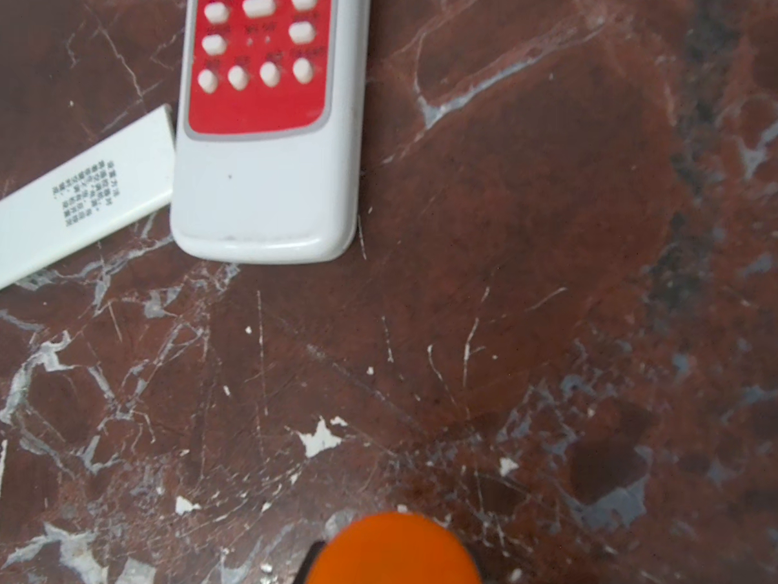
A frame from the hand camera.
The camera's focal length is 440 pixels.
gripper-frame offset to the white remote near (275, 49): Left by 3 cm / up by 9 cm / forward by 7 cm.
